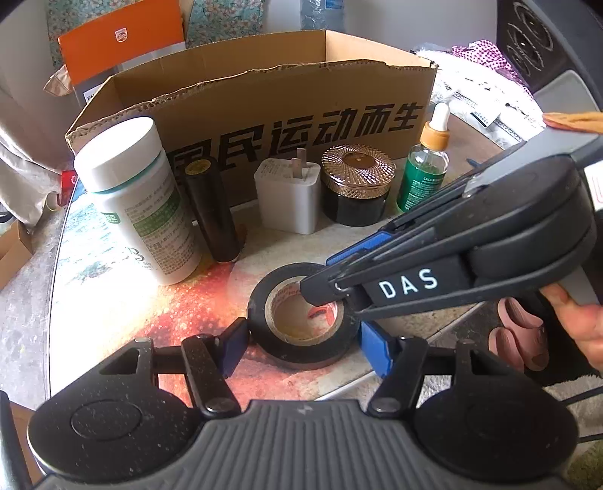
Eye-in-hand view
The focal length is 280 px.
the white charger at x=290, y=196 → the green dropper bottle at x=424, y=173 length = 10.1 centimetres
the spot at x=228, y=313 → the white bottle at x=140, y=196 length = 9.3 centimetres
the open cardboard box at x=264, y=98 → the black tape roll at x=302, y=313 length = 14.4 centimetres
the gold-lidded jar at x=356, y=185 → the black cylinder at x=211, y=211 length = 9.9 centimetres
